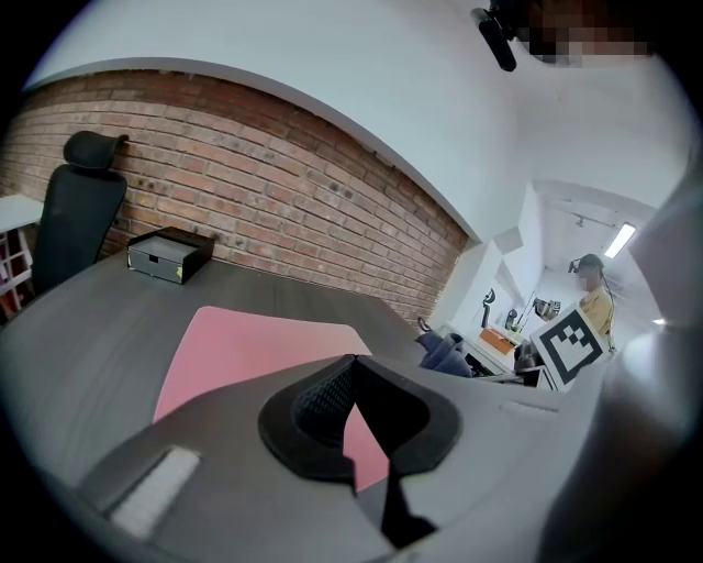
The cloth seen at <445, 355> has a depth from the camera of 174 millimetres.
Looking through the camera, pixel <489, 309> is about 1596 millimetres away.
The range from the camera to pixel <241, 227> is 564 millimetres.
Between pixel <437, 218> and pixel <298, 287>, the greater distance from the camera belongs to pixel <437, 218>.
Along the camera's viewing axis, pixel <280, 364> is 292 millimetres out.
